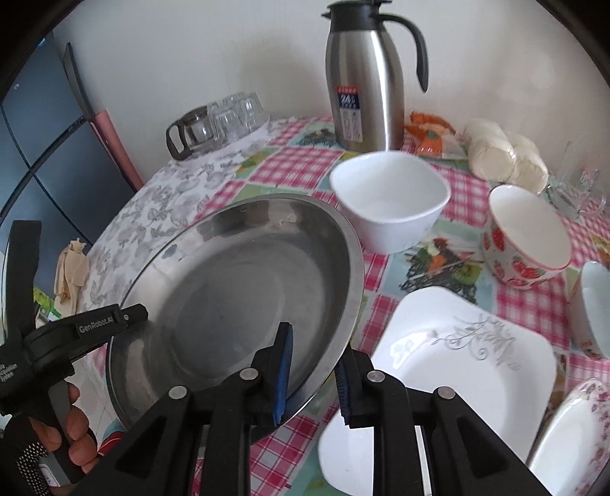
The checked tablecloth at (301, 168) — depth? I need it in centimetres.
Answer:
It's roughly 34.6 cm from the lens.
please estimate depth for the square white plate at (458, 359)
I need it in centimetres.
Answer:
I'd say 15.2 cm.
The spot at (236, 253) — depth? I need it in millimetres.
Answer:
Estimated at 214 mm.
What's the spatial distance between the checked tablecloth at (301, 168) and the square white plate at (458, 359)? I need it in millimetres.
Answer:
It comes to 329 mm.
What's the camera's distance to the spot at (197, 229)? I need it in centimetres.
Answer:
Its depth is about 22.3 cm.
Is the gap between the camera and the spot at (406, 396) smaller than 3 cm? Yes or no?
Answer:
No.
